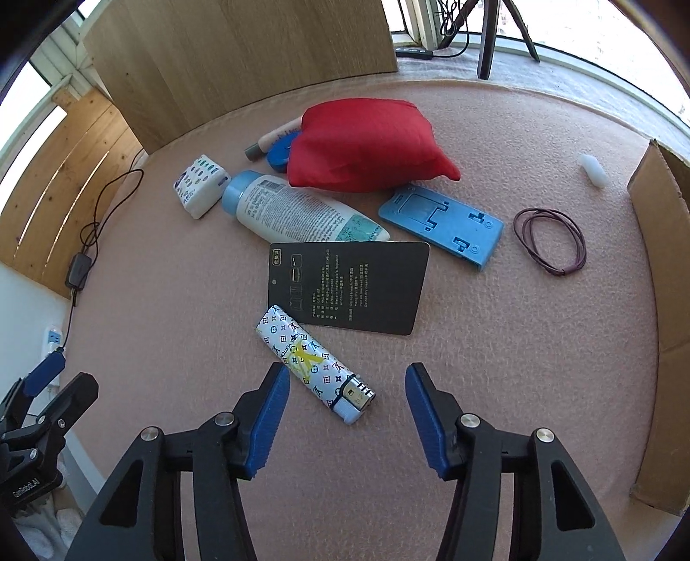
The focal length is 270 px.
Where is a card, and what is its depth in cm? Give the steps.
Pixel: (350, 285)
Opposite edges: (348, 328), (349, 241)
Size in pixels = sqrt((349 - 348)**2 + (328 - 241)**2) = 87 px
True size ~ 4.8 cm
Distance from the camera = focal length * true size / size in pixels = 270 * 4.8 / 87 = 14.9 cm
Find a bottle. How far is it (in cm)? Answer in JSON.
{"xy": [276, 211], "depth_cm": 16.2}
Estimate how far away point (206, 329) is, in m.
0.179
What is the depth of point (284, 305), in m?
0.161
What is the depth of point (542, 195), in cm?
14.1
